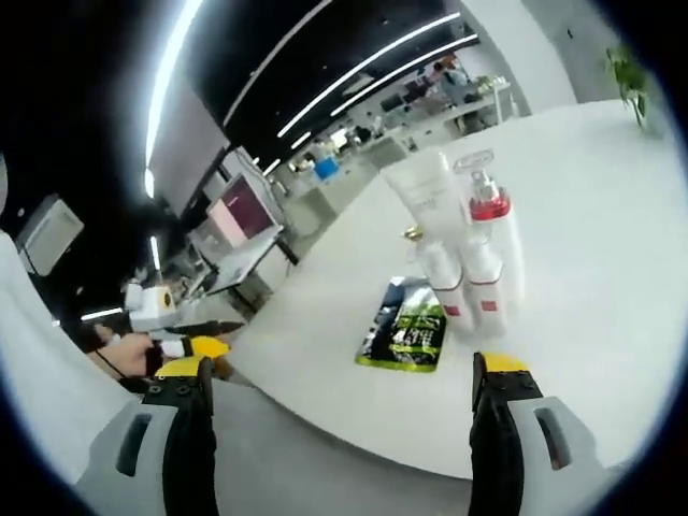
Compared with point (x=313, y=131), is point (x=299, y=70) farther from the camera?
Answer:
Nope
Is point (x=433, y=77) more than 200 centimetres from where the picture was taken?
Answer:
Yep
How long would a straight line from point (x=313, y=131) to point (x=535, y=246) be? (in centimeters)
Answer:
Around 484 centimetres
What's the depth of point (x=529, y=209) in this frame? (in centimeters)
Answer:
Around 28 centimetres
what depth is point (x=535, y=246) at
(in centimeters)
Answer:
Around 22 centimetres
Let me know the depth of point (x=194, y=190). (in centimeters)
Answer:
Around 68 centimetres
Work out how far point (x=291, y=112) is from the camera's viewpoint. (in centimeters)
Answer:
Around 382 centimetres
